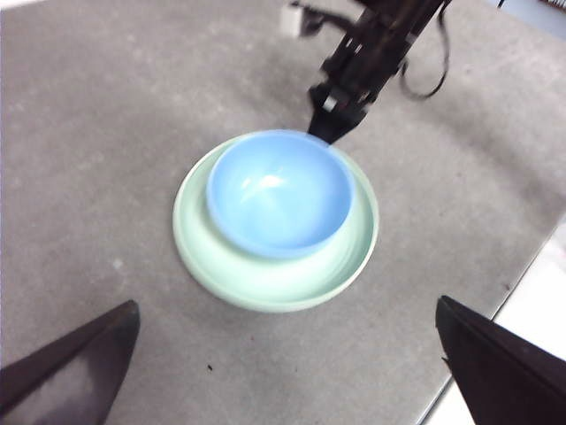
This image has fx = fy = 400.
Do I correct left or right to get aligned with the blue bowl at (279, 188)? To center on the blue bowl at (279, 188), the arm must translate left.
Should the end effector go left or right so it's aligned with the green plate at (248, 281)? To line up with the green plate at (248, 281), the gripper must shift left.
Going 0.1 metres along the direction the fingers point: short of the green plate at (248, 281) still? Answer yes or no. Yes
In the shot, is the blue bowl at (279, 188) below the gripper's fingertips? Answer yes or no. No.
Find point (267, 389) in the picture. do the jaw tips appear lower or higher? In the picture, the jaw tips appear higher than point (267, 389).
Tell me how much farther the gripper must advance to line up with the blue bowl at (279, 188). The forward offset of the blue bowl at (279, 188) from the gripper's fingertips along the gripper's axis is 13.4 inches.
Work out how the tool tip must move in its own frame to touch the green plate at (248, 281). In the end effector's own frame, reaching the green plate at (248, 281) takes a move of 1.6 inches left, 4.9 inches down and 9.1 inches forward.
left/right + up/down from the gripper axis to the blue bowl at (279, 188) In the end effector's frame, pointing the fingers straight at the blue bowl at (279, 188) calls for a shift of 0.5 inches left and 2.5 inches down.
